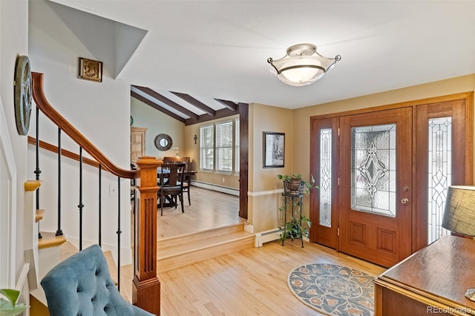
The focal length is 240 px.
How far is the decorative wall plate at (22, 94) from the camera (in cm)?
114.6
